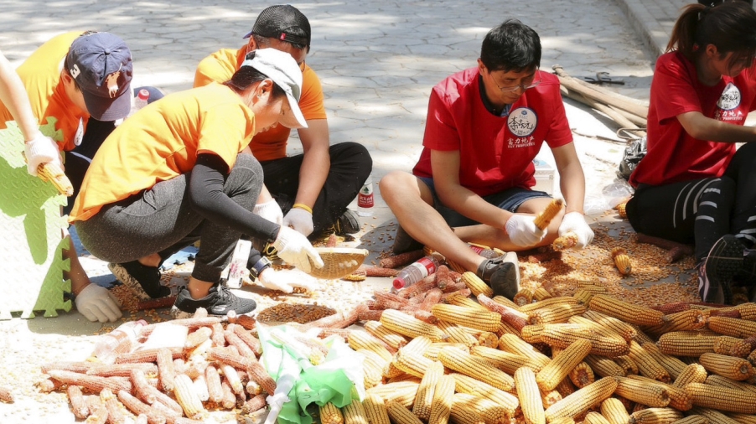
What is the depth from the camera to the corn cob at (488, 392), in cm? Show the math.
Edge pixels: (450, 375), (519, 406)
Actual span parallel to the image plane ≈ 27.2 cm
Span in pixels = sqrt((519 - 450)^2 + (406 - 375)^2) = 76 px
Focal length ≈ 830 px
Depth = focal length * actual span / span in pixels = 830 * 27.2 / 76 = 297.1 cm
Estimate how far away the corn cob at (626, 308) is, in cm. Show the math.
Edge pixels: (590, 300), (663, 322)
Actual span parallel to the image plane ≈ 31.1 cm
Span in pixels = sqrt((663 - 590)^2 + (322 - 300)^2) = 76 px
Depth = focal length * actual span / span in pixels = 830 * 31.1 / 76 = 339.6 cm
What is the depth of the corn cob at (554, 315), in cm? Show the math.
Edge pixels: (530, 316), (586, 310)
Actual span parallel to the image plane ≈ 23.0 cm
Span in pixels = sqrt((586 - 530)^2 + (316 - 310)^2) = 56 px
Depth = focal length * actual span / span in pixels = 830 * 23.0 / 56 = 340.9 cm
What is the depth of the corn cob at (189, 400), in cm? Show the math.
Edge pixels: (177, 375), (198, 419)
Actual span parallel to the image plane ≈ 18.3 cm
Span in pixels = sqrt((198 - 177)^2 + (419 - 375)^2) = 49 px
Depth = focal length * actual span / span in pixels = 830 * 18.3 / 49 = 310.0 cm
